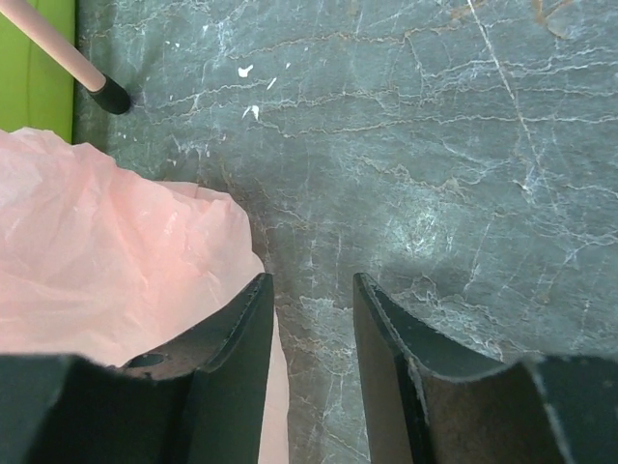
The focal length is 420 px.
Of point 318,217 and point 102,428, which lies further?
point 318,217

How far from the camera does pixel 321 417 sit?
206mm

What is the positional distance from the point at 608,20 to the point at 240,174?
0.575 ft

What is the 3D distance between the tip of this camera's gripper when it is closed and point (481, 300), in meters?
0.07

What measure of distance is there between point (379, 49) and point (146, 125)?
0.17 meters

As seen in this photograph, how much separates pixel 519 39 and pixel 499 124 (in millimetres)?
32

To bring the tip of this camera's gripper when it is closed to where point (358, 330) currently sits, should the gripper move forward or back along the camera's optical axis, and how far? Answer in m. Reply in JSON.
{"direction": "back", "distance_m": 0.026}

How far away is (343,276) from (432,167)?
0.212 feet

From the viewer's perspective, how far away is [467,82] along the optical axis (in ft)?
0.54

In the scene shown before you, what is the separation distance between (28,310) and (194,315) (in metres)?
0.06

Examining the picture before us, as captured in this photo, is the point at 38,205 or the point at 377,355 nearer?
the point at 377,355

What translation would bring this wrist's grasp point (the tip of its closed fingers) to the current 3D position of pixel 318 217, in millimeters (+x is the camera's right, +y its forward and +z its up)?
(3, 57, 25)

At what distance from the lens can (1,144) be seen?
15.2 cm

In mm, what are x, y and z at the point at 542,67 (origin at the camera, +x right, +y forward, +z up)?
(86, 151, 61)

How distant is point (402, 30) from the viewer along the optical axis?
0.595ft

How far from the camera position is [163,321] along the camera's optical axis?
0.17 meters

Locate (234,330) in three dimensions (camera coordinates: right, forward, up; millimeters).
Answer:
(-16, 91, -21)

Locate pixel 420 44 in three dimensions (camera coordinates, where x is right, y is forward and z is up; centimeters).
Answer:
(4.8, 17.7, 8.0)

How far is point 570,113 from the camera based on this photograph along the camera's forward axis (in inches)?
5.74

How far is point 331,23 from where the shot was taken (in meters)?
0.20

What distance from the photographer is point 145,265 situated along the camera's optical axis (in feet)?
0.57

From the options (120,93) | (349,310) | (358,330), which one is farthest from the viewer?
(120,93)

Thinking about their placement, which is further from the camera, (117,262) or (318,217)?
(318,217)

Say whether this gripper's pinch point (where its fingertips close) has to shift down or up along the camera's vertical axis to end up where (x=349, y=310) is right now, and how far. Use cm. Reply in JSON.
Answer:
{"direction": "down", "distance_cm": 1.9}

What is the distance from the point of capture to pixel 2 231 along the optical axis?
0.14 m

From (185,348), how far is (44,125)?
30.4 cm

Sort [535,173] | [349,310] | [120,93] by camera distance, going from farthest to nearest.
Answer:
1. [120,93]
2. [349,310]
3. [535,173]
